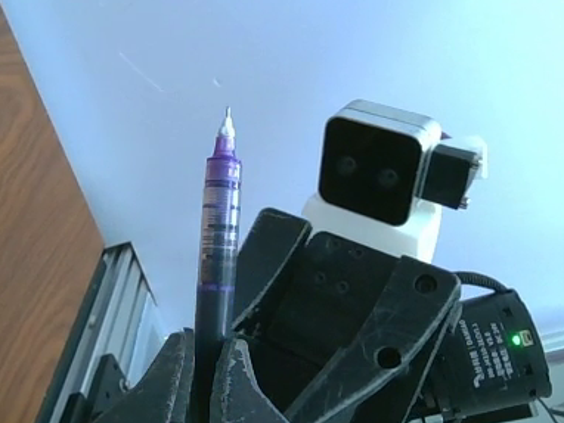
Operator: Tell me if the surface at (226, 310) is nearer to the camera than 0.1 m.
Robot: no
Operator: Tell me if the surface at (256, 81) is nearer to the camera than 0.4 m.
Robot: no
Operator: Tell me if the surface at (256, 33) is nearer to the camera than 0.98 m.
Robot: yes
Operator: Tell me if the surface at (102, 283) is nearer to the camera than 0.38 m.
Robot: no
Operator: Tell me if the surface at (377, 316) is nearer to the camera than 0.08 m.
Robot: no
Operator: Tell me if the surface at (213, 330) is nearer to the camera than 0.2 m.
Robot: yes
